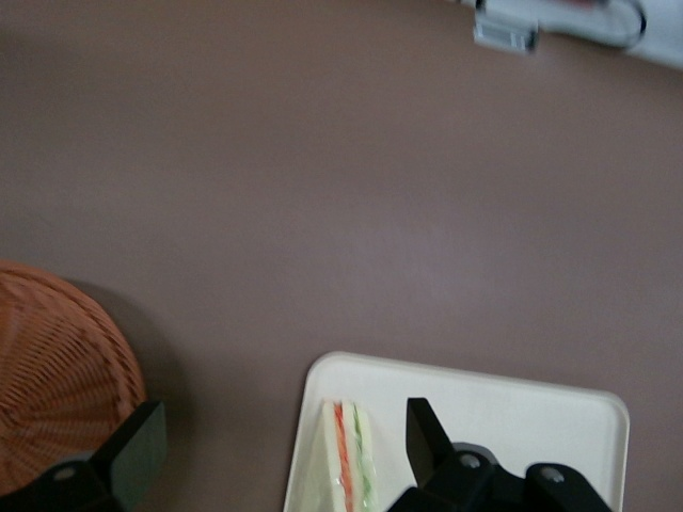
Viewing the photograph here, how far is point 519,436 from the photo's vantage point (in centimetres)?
45.7

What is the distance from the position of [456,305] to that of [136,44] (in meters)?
0.445

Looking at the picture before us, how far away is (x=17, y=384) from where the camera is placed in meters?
0.382

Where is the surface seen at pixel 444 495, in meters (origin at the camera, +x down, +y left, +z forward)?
(0.049, -0.021, 0.086)

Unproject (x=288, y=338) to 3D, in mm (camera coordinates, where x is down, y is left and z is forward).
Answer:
(81, 58, 433)

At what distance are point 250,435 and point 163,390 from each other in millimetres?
98

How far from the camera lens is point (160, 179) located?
428 mm

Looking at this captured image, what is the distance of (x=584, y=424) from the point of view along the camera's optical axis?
1.540 feet

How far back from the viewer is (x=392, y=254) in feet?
1.497

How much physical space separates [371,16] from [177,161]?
27.7 centimetres

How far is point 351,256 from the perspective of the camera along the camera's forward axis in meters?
0.450

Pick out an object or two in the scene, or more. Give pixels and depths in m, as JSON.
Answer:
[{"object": "sandwich", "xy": [347, 464], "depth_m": 0.422}, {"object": "basket", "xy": [53, 363], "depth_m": 0.387}, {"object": "tray", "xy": [512, 411], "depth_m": 0.458}]

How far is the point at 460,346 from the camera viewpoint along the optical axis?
458 millimetres

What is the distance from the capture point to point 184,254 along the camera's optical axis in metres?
0.425

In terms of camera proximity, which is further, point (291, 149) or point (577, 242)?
point (577, 242)

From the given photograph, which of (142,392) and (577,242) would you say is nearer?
(142,392)

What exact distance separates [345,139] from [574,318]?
0.336 metres
